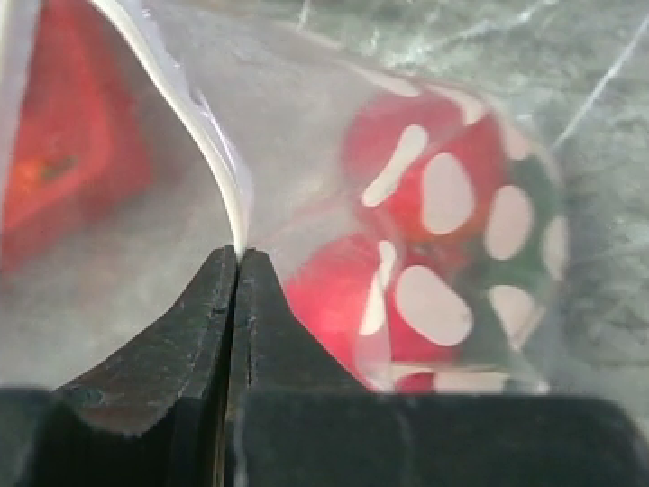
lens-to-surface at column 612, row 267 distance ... 38 centimeters
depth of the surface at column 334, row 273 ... 19 centimeters
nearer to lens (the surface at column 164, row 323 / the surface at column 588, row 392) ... the surface at column 164, row 323
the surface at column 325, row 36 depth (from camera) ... 45 centimeters
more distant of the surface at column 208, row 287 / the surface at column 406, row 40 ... the surface at column 406, row 40
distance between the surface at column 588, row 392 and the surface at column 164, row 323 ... 32 centimeters
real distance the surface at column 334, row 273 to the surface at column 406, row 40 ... 28 centimeters
